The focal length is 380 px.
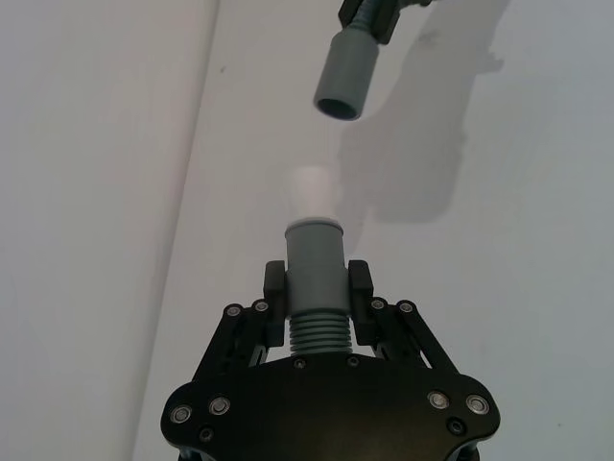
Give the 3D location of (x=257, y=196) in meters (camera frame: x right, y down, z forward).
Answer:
(-0.045, -0.033, 0.354)

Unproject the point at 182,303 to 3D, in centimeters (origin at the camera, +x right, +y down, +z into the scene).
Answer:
(-10.8, 6.3, 32.9)

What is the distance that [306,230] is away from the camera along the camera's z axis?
0.523 ft

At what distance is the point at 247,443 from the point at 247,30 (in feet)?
1.818

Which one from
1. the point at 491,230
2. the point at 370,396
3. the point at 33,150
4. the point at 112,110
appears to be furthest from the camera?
the point at 112,110

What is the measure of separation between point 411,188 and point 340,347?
0.174 metres

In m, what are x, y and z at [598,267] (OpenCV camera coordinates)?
(0.158, 0.019, 0.203)

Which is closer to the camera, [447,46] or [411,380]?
[411,380]

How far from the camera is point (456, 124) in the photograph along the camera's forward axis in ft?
0.960

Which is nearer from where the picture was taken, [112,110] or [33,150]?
[33,150]

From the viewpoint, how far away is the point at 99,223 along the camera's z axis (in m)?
0.374

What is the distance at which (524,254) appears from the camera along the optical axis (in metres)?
0.222

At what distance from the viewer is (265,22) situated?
514 millimetres

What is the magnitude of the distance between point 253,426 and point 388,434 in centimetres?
3.2

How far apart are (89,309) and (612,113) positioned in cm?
43.5

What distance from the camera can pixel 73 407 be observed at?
0.312 metres

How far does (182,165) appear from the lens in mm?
449

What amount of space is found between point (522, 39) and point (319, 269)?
0.946 feet

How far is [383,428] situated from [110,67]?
1.629ft

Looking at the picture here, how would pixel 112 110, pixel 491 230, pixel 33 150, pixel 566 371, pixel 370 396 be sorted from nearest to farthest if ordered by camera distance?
pixel 370 396
pixel 566 371
pixel 491 230
pixel 33 150
pixel 112 110

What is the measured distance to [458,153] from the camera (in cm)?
27.9

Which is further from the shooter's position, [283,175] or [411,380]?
[283,175]

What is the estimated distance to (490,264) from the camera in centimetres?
22.8
